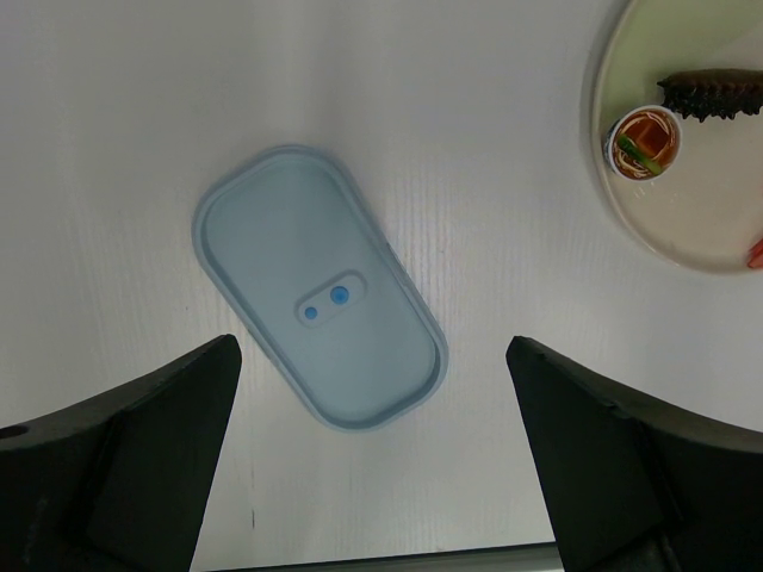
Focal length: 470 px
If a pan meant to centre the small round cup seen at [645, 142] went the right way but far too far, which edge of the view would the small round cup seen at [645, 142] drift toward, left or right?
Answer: left
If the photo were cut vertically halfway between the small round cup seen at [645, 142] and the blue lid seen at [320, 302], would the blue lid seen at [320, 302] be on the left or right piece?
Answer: left
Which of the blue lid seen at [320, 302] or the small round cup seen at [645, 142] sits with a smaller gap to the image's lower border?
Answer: the blue lid
